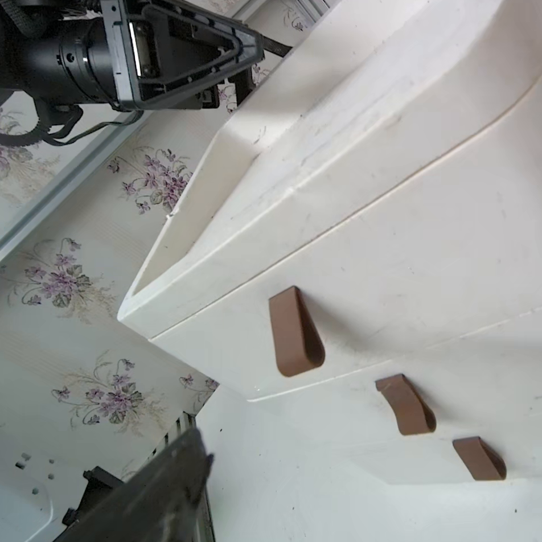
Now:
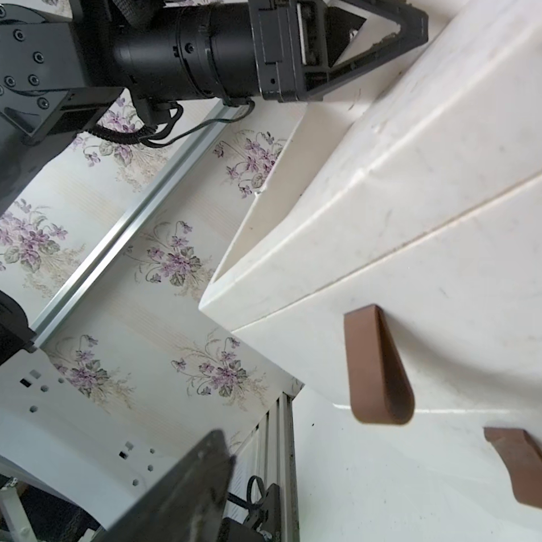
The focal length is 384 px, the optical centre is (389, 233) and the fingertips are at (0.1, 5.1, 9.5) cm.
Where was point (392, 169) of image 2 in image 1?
[311, 187]
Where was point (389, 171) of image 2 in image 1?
[309, 188]
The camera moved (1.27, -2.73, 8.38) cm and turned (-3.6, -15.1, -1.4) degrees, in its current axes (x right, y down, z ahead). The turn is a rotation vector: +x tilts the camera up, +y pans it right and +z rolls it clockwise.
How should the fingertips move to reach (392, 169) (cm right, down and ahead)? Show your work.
Same point in image 1: (311, 187)
Lens distortion: small, but non-square pixels can throw off triangulation
Estimated depth ≈ 8.1 cm
Right of the camera = (x − centre x) × depth / focal length = (392 − 389) × 8.1 / 384 = 0.1 cm
Down from the camera = (y − centre y) × depth / focal length = (169 − 233) × 8.1 / 384 = -1.3 cm
From the fingertips = (right, down, depth) − fingertips = (0.1, -1.3, 8.1) − (0.1, 5.1, 9.5) = (0.0, -6.4, -1.4) cm
Would the fingertips close on that exact spot? no
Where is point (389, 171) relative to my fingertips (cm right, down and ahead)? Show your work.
Same point in image 1: (309, 188)
Lens distortion: small, but non-square pixels can throw off triangulation
Estimated depth ≈ 8.1 cm
Right of the camera = (x − centre x) × depth / focal length = (389 − 389) × 8.1 / 384 = 0.0 cm
Down from the camera = (y − centre y) × depth / focal length = (171 − 233) × 8.1 / 384 = -1.3 cm
From the fingertips = (right, down, depth) − fingertips = (0.0, -1.3, 8.1) − (0.1, 5.1, 9.5) = (-0.1, -6.4, -1.4) cm
Would the fingertips close on that exact spot? no
